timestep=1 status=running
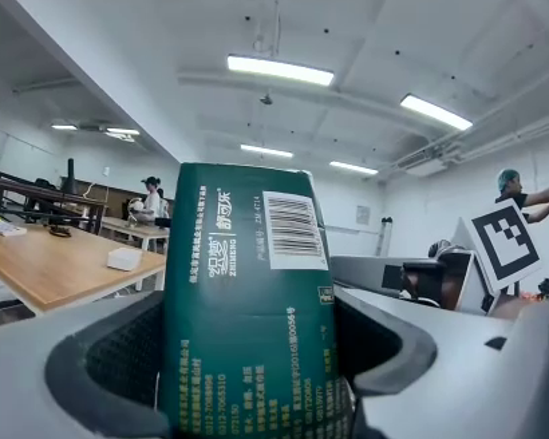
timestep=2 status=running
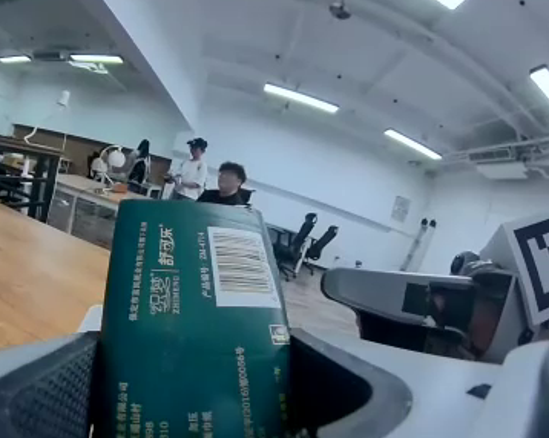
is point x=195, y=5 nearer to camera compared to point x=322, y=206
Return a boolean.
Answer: True
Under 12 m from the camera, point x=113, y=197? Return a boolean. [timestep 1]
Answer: True
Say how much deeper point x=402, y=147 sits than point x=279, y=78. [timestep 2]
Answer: 1.39 m
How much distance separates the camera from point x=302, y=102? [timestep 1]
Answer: 3.48 m
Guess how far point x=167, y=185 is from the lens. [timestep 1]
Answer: 5.45 m
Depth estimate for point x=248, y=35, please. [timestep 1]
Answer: 2.17 m
